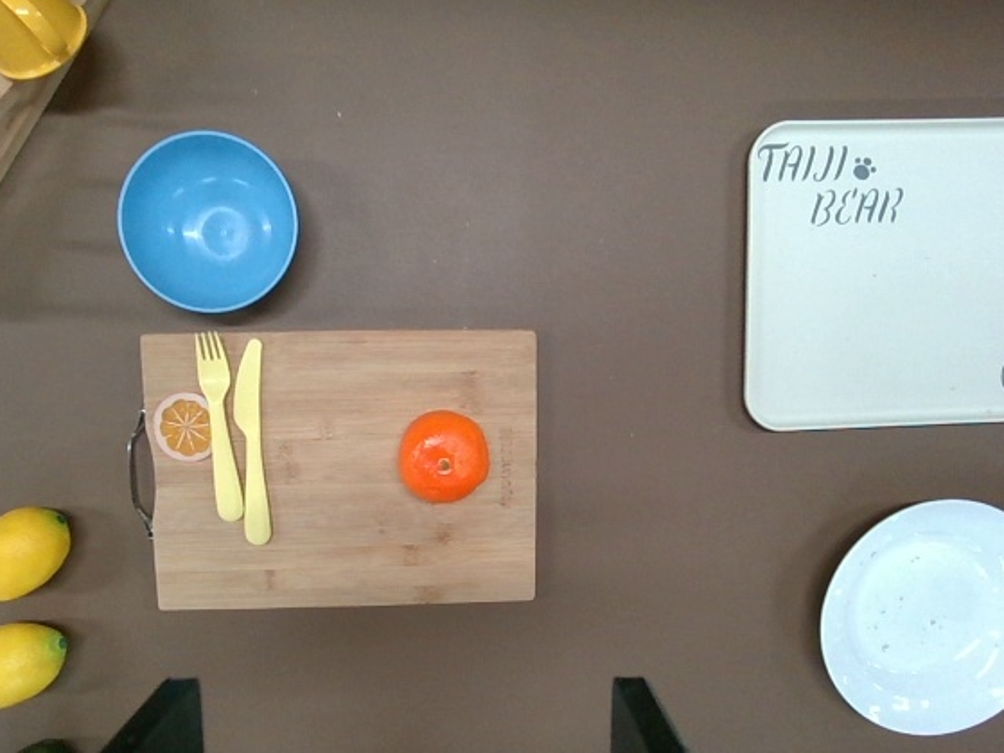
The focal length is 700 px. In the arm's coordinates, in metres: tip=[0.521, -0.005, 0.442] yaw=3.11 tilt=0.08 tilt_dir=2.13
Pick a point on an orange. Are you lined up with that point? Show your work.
Orange: pixel (444, 459)
Spot straight below the gripper: (418, 434)
Offset right in the image ≈ 0.020 m
Offset up in the image ≈ -0.018 m
Image right, in the arm's axes = (cos(yaw), sin(yaw)) = (cos(3.11), sin(3.11)) = (-1.000, 0.032)
Image up, in the arm's axes = (-sin(yaw), cos(yaw)) = (-0.032, -1.000)
Move = offset right · image right + offset up · image up = 0.020 · (-1.000, 0.032) + (-0.018) · (-0.032, -1.000) = (-0.019, 0.019) m
Goal = tip + move = (0.521, -0.005) + (-0.019, 0.019) = (0.502, 0.014) m
Length of the move = √((-0.019)² + 0.019²) = 0.027 m
Lined up (within 0.02 m)? 0.027 ≥ 0.02, so no
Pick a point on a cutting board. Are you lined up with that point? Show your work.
Cutting board: pixel (358, 540)
Spot straight below the gripper: (418, 434)
Offset right in the image ≈ -0.055 m
Offset up in the image ≈ -0.097 m
Image right, in the arm's axes = (cos(yaw), sin(yaw)) = (cos(3.11), sin(3.11)) = (-1.000, 0.032)
Image up, in the arm's axes = (-sin(yaw), cos(yaw)) = (-0.032, -1.000)
Move = offset right · image right + offset up · image up = -0.055 · (-1.000, 0.032) + (-0.097) · (-0.032, -1.000) = (0.058, 0.095) m
Goal = tip + move = (0.521, -0.005) + (0.058, 0.095) = (0.579, 0.090) m
Length of the move = √(0.058² + 0.095²) = 0.111 m
Lined up (within 0.02 m)? 0.111 ≥ 0.02, so no
